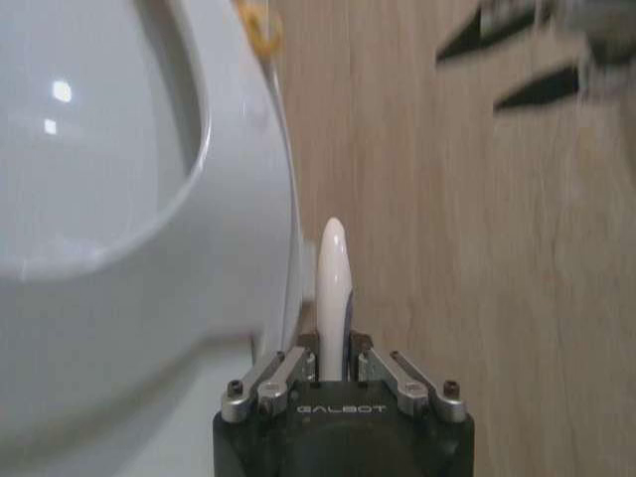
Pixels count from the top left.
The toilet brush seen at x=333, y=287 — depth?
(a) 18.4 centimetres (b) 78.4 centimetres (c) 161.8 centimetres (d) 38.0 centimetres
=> (a) 18.4 centimetres
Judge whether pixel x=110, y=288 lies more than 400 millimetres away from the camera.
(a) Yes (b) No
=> (b) No
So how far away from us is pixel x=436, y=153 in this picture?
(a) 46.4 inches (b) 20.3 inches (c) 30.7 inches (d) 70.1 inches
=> (b) 20.3 inches
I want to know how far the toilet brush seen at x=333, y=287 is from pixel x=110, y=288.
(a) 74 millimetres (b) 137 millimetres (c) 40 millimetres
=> (b) 137 millimetres
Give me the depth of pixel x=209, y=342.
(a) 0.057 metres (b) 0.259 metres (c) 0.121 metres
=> (b) 0.259 metres
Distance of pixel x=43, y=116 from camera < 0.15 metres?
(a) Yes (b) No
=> (b) No
